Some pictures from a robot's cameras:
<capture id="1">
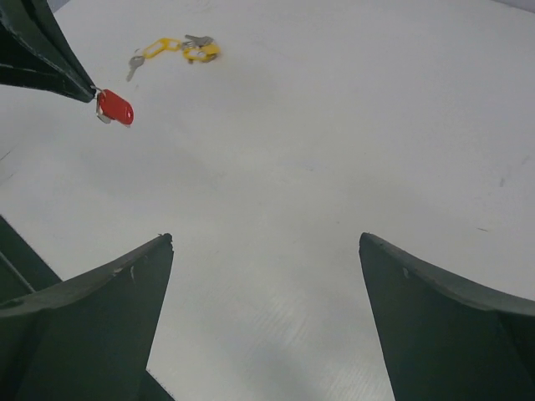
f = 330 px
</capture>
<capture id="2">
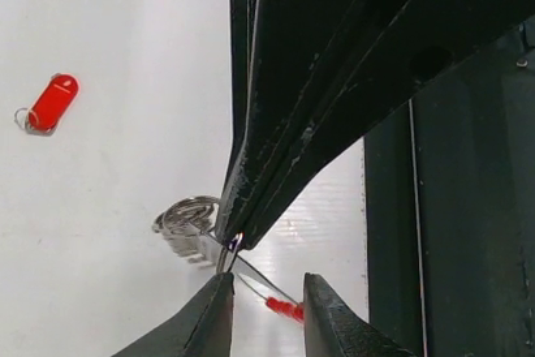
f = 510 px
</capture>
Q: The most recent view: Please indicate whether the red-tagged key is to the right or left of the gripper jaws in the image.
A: left
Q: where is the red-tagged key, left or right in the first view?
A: left
